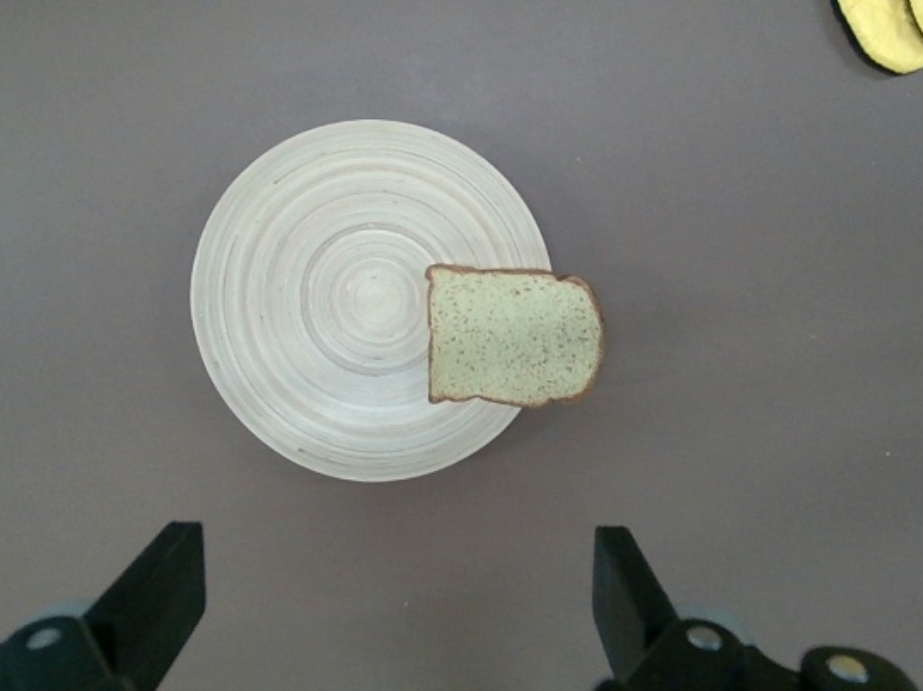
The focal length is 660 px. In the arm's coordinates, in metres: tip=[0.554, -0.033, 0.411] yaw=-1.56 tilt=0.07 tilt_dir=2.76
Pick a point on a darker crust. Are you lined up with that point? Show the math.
Darker crust: pixel (456, 268)
Where the gripper would land: (444, 292)
Gap right in the image ≈ 0.010 m
Gap up in the image ≈ 0.019 m
Image right, in the arm's axes = (cos(yaw), sin(yaw)) = (cos(-1.56), sin(-1.56)) = (0.011, -1.000)
Image up, in the arm's axes = (-sin(yaw), cos(yaw)) = (1.000, 0.011)
Move = gap right · image right + gap up · image up = 0.010 · (0.011, -1.000) + 0.019 · (1.000, 0.011) = (0.019, -0.010) m
Goal = tip + move = (0.554, -0.033) + (0.019, -0.010) = (0.573, -0.043) m
Length of the move = √(0.019² + (-0.010)²) = 0.021 m
Lined up (within 0.02 m)? 0.021 ≥ 0.02, so no
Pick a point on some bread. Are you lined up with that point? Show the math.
Bread: pixel (516, 333)
Where the gripper would land: (444, 292)
Gap right in the image ≈ 0.058 m
Gap up in the image ≈ -0.031 m
Image right, in the arm's axes = (cos(yaw), sin(yaw)) = (cos(-1.56), sin(-1.56)) = (0.011, -1.000)
Image up, in the arm's axes = (-sin(yaw), cos(yaw)) = (1.000, 0.011)
Move = gap right · image right + gap up · image up = 0.058 · (0.011, -1.000) + (-0.031) · (1.000, 0.011) = (-0.030, -0.058) m
Goal = tip + move = (0.554, -0.033) + (-0.030, -0.058) = (0.524, -0.091) m
Length of the move = √((-0.030)² + (-0.058)²) = 0.065 m
Lined up (within 0.02 m)? 0.065 ≥ 0.02, so no
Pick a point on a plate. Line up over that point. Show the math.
Plate: pixel (323, 239)
Where the gripper would land: (444, 292)
Gap right in the image ≈ -0.103 m
Gap up in the image ≈ 0.044 m
Image right, in the arm's axes = (cos(yaw), sin(yaw)) = (cos(-1.56), sin(-1.56)) = (0.011, -1.000)
Image up, in the arm's axes = (-sin(yaw), cos(yaw)) = (1.000, 0.011)
Move = gap right · image right + gap up · image up = -0.103 · (0.011, -1.000) + 0.044 · (1.000, 0.011) = (0.043, 0.103) m
Goal = tip + move = (0.554, -0.033) + (0.043, 0.103) = (0.597, 0.070) m
Length of the move = √(0.043² + 0.103²) = 0.112 m
Already lined up (within 0.02 m)? 0.112 ≥ 0.02, so no
